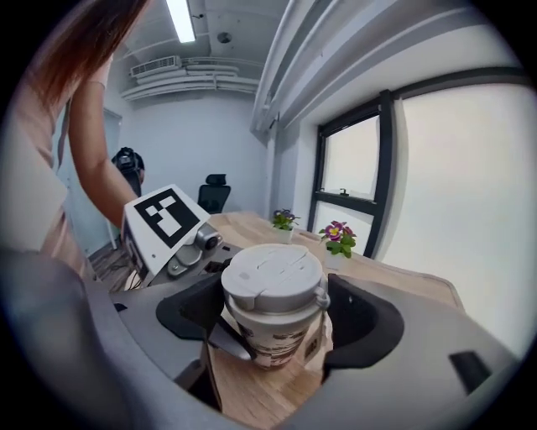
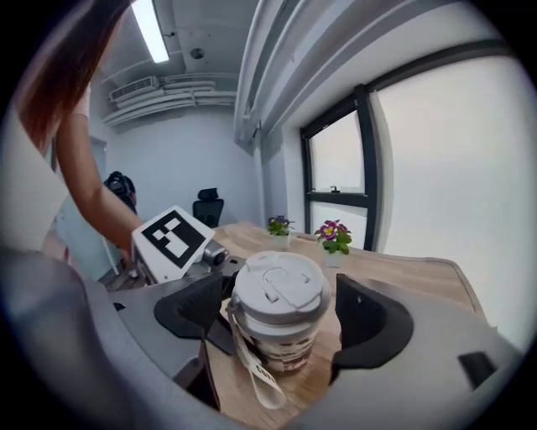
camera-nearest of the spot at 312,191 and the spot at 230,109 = spot at 312,191
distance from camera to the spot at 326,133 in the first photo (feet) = 4
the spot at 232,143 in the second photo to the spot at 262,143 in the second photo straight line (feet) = 2
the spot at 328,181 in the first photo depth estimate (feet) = 5
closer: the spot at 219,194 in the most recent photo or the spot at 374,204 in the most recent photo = spot at 374,204 in the most recent photo
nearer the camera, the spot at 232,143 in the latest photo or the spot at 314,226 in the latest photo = spot at 314,226 in the latest photo
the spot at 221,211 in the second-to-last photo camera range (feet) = 5
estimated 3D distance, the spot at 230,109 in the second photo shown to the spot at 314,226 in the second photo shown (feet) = 9
